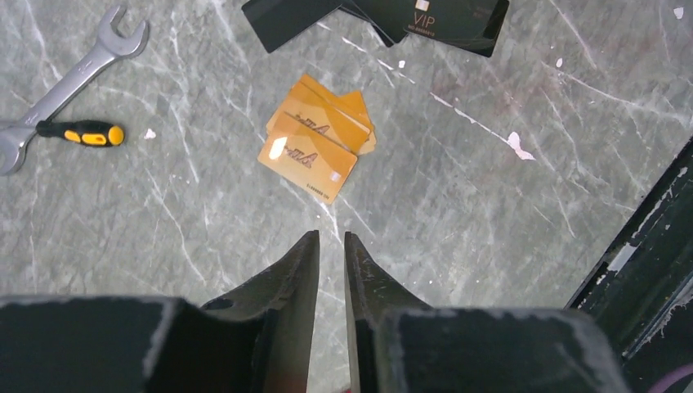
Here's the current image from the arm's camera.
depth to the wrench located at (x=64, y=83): 35.5 cm
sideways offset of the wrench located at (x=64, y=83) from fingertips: left by 28.2 cm
